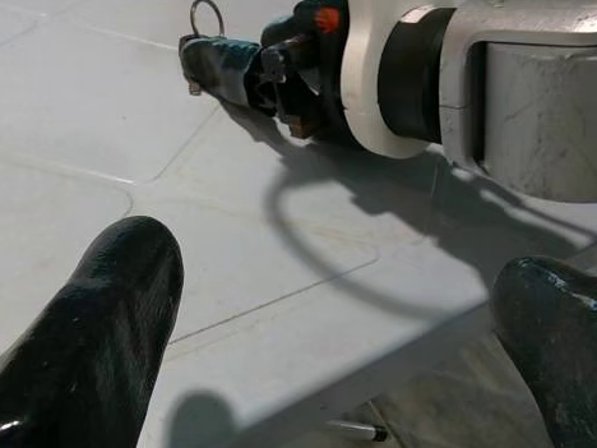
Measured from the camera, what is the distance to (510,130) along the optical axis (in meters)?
0.146

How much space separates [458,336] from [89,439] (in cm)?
14.3

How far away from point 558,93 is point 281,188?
0.107 metres

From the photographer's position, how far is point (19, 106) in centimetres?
21.7

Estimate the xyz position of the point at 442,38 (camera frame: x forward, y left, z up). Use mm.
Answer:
(153, -43, 55)

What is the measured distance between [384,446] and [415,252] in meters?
0.776

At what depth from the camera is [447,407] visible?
92.6 cm

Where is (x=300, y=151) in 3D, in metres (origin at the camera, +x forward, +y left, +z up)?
(0.225, -0.001, 0.031)

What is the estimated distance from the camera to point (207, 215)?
191mm

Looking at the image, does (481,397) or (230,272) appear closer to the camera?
(230,272)

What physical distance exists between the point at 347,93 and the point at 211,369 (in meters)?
0.098

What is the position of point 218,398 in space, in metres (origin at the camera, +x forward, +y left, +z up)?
(0.142, 0.022, -0.049)

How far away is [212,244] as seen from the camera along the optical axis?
0.181 m

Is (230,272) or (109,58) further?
(109,58)

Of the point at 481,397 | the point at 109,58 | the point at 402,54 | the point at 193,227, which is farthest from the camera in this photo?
the point at 481,397

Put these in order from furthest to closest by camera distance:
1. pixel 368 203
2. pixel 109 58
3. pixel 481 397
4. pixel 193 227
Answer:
pixel 481 397, pixel 109 58, pixel 368 203, pixel 193 227

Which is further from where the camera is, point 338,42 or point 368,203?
point 368,203

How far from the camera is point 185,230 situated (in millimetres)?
184

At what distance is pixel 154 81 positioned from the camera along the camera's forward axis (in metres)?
0.246

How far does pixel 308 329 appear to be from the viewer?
16.3 cm

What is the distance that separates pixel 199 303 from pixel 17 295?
0.177ft

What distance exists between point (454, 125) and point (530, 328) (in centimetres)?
8.1

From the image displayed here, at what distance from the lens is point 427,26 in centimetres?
15.9
